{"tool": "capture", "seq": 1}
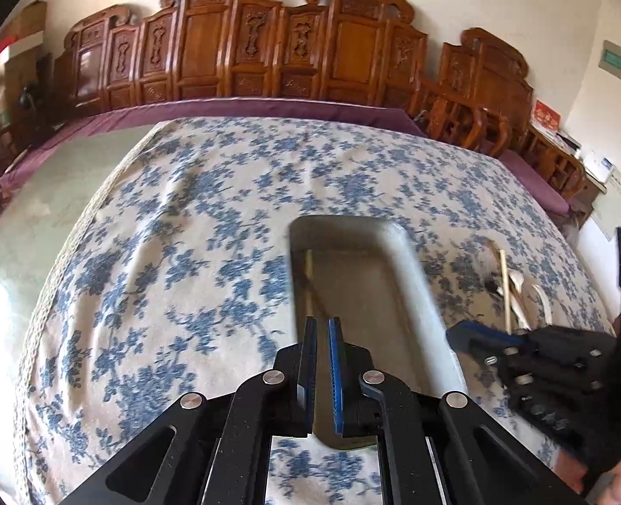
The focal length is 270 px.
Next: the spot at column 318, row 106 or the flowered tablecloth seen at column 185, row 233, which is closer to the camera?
the flowered tablecloth seen at column 185, row 233
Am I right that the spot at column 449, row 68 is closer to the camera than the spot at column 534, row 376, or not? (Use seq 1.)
no
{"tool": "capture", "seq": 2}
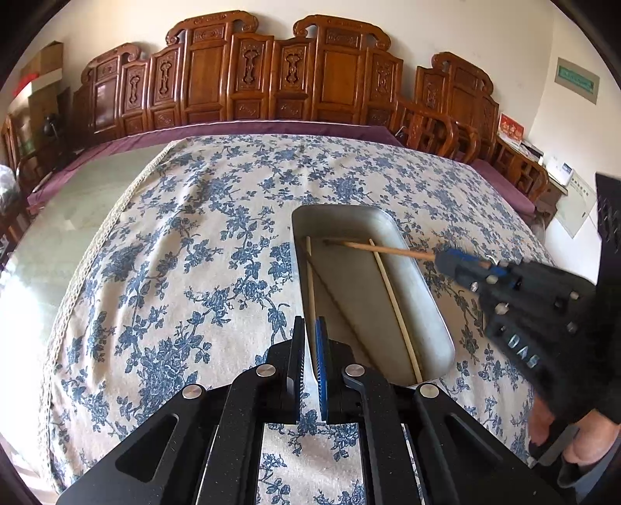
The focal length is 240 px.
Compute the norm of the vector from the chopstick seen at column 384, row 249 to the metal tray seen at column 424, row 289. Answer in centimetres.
~6.9 cm
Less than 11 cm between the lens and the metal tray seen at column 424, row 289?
no
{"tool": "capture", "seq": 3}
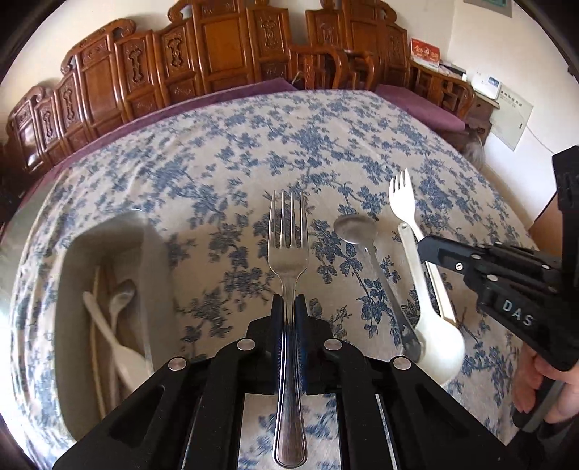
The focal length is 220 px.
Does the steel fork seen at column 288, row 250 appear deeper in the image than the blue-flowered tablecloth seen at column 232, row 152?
no
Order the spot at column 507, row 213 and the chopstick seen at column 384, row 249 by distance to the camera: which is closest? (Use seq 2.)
the chopstick seen at column 384, row 249
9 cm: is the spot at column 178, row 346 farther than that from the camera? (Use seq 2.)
yes
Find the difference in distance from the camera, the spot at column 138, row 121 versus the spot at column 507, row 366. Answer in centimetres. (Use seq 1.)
~72.2 cm
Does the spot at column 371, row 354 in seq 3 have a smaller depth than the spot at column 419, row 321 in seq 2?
yes
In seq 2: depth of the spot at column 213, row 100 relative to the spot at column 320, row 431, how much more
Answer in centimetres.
~79.7 cm
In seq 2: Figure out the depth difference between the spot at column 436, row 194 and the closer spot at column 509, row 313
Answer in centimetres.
~37.1 cm
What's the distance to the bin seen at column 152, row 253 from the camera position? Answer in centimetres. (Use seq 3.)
~16.1 cm
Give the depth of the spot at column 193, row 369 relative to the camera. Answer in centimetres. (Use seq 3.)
~6.8 cm
